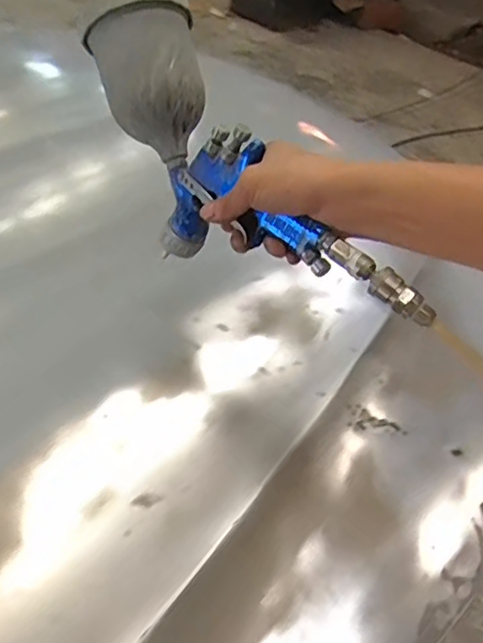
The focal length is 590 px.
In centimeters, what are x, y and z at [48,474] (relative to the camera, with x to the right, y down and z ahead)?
(-16.6, 13.1, 50.9)

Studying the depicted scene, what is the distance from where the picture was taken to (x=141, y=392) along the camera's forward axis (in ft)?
1.864

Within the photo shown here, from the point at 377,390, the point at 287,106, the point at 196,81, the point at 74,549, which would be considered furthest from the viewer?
the point at 287,106

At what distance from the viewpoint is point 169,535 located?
484mm

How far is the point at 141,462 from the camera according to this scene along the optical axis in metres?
0.518

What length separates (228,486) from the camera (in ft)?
1.702

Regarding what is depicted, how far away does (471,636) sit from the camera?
4.435ft

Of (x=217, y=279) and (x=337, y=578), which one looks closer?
(x=337, y=578)

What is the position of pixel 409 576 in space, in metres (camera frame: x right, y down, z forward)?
(0.144, 0.219, 0.502)

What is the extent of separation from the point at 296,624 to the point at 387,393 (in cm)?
25.2

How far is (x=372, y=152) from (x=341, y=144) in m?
0.073

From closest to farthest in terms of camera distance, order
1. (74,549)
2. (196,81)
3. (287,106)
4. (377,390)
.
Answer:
(74,549), (196,81), (377,390), (287,106)

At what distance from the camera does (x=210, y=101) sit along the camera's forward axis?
4.170 feet

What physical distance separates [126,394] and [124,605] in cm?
18.6

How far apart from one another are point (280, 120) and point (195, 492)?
0.930 meters

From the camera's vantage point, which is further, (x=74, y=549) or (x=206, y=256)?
(x=206, y=256)

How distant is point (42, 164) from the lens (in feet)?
2.497

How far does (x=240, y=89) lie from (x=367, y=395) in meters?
0.849

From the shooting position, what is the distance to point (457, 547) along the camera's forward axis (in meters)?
0.524

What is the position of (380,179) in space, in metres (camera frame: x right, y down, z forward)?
(0.097, -0.099, 0.405)

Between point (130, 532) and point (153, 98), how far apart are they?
1.197 feet

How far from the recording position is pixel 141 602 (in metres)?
0.456

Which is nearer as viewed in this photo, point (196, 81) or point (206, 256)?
point (196, 81)
